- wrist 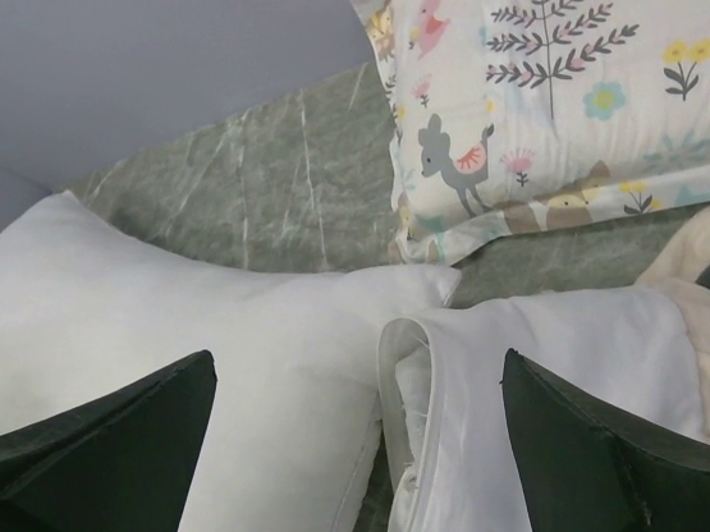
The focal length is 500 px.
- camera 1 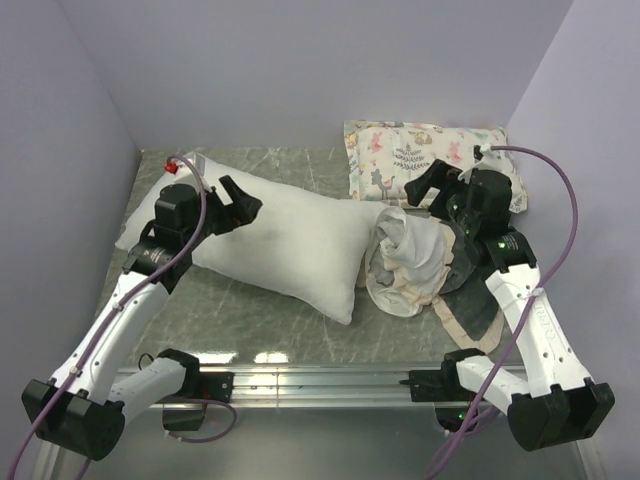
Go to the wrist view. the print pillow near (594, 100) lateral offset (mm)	right: 158
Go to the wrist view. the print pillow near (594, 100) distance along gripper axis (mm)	253
